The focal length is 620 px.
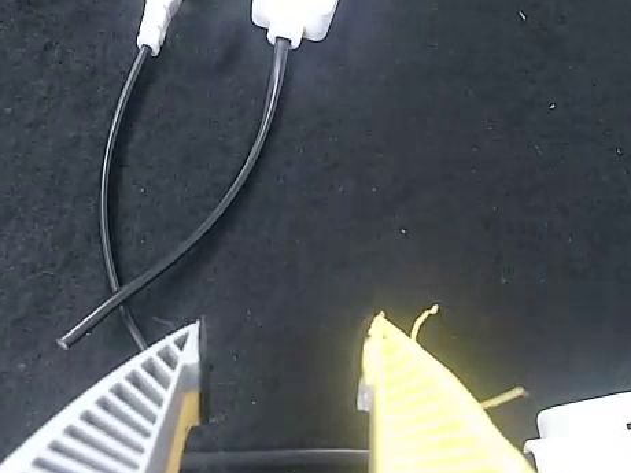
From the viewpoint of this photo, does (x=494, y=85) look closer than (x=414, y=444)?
No

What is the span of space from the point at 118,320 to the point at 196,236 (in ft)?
0.115

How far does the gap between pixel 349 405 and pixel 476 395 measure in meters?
0.039

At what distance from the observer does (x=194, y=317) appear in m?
0.188

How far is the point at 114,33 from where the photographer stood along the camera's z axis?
0.232 meters

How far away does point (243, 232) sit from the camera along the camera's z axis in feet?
0.667

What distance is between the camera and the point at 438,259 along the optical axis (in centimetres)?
20.9

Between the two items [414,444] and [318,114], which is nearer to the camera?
[414,444]

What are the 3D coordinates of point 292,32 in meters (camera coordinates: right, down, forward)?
(-0.008, -0.074, 0.227)

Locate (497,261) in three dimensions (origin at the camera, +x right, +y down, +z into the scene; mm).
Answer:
(60, 8, 212)

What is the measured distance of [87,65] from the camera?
22.4 centimetres

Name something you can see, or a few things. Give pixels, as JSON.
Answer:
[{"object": "cable", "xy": [269, 457]}]

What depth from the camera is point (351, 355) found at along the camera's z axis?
190 mm

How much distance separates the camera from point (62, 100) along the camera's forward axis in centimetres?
21.6

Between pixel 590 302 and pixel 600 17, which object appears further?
pixel 600 17

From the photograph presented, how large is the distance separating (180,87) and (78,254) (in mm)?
74

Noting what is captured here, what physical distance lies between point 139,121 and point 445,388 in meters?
0.153

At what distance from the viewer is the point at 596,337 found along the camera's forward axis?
0.205 meters
